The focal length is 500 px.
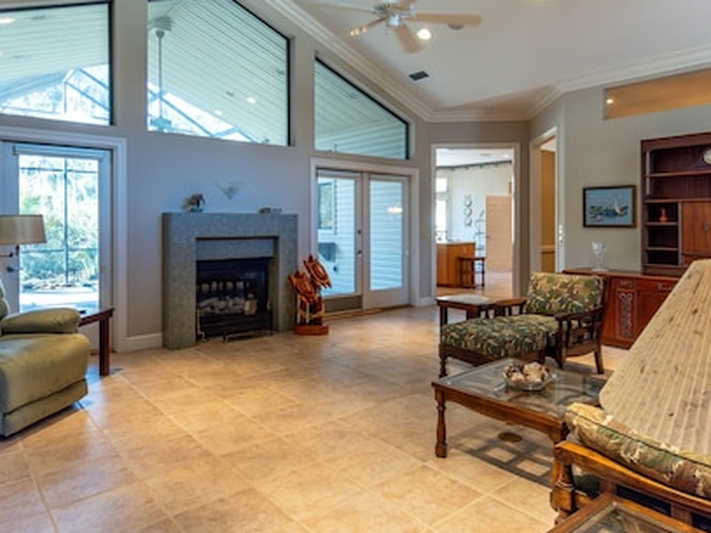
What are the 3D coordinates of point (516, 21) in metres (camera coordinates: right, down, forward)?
(1.75, -2.67, 5.26)

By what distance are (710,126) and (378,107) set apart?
4.19m

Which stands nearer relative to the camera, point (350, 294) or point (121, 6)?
point (121, 6)

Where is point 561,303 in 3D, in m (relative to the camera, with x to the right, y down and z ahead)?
(1.78, 0.30, 4.36)

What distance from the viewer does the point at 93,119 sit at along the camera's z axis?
4933mm

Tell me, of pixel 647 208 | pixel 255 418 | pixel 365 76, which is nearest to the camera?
pixel 255 418

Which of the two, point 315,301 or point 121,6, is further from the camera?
point 315,301

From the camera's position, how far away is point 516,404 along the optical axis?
2.58 meters

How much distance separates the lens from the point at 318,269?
20.8 ft

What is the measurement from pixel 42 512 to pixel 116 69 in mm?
4179

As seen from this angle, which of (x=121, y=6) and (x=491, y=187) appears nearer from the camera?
(x=121, y=6)

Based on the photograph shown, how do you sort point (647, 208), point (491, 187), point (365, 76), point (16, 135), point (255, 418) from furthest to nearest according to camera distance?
point (491, 187) → point (365, 76) → point (647, 208) → point (16, 135) → point (255, 418)

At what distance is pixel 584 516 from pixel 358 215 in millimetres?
6028

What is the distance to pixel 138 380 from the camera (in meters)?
4.34

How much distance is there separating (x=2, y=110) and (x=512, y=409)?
4.87 meters

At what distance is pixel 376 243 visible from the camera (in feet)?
24.8

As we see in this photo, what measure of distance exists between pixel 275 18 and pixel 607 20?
151 inches

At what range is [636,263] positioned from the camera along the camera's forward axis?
5621 millimetres

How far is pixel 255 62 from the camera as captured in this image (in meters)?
6.20

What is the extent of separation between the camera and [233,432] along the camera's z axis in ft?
10.7

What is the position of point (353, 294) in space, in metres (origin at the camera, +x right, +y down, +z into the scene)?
(-0.02, 0.38, 7.35)

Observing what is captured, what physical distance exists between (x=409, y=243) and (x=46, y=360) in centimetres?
536

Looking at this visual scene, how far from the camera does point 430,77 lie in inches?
267
